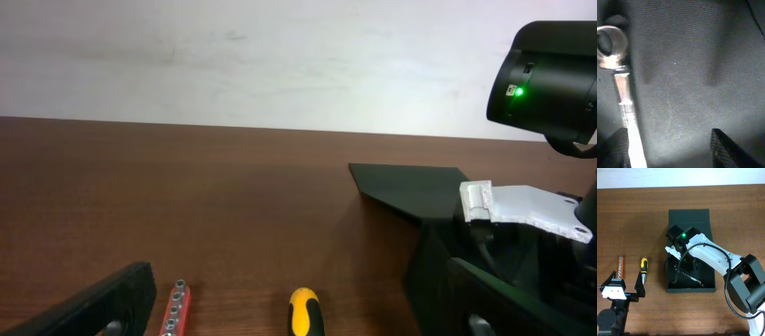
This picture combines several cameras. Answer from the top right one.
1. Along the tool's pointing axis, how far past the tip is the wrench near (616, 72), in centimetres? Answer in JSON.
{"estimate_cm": 2.8}
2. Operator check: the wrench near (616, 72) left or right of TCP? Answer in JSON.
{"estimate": "left"}
